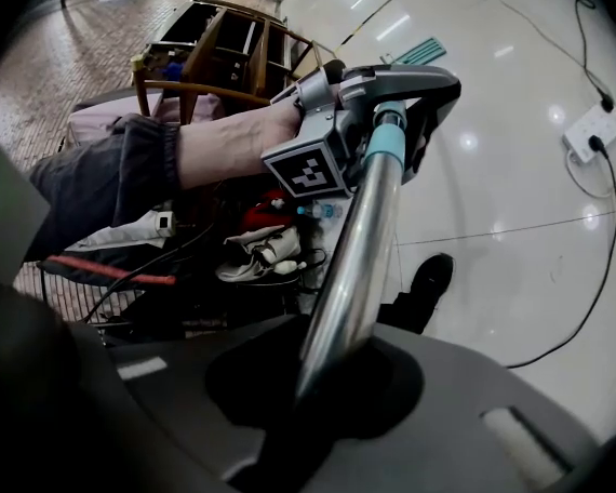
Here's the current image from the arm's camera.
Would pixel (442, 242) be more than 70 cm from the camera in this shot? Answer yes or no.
No
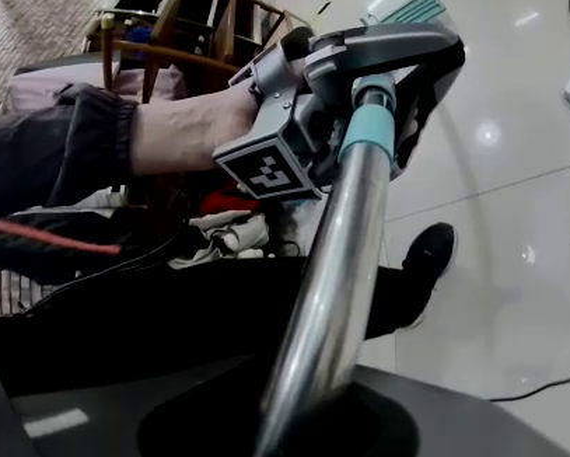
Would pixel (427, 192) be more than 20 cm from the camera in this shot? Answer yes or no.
Yes
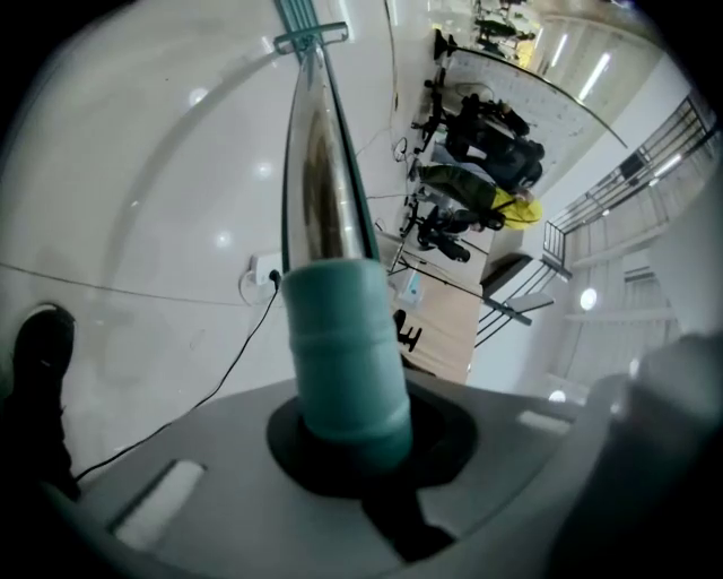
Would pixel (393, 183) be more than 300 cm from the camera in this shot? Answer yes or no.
No
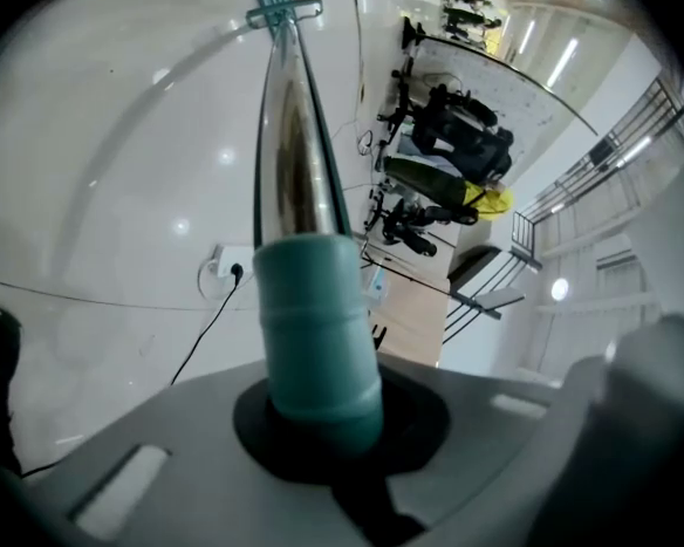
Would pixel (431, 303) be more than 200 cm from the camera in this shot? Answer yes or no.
Yes
